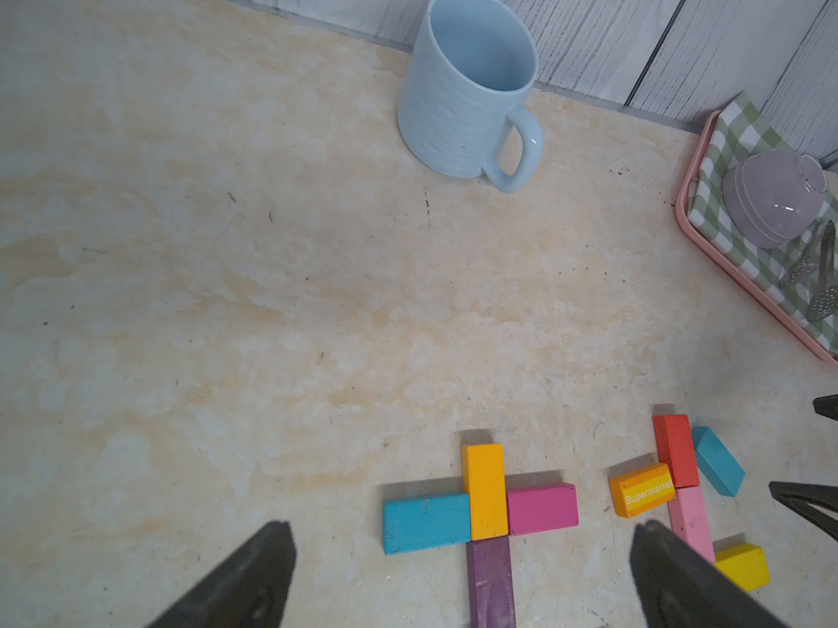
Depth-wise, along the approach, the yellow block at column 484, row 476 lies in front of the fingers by 12 centimetres.
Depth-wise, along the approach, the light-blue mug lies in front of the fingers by 25 centimetres.
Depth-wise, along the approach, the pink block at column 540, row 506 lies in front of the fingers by 12 centimetres.
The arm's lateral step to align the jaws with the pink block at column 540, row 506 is 7 centimetres to the right.
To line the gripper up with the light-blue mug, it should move 1 centimetre to the left and 10 centimetres up.
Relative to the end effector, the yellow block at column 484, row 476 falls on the right.
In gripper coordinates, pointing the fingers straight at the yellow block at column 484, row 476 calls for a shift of 2 centimetres to the right and 12 centimetres down.
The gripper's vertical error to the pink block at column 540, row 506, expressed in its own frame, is 14 centimetres down.
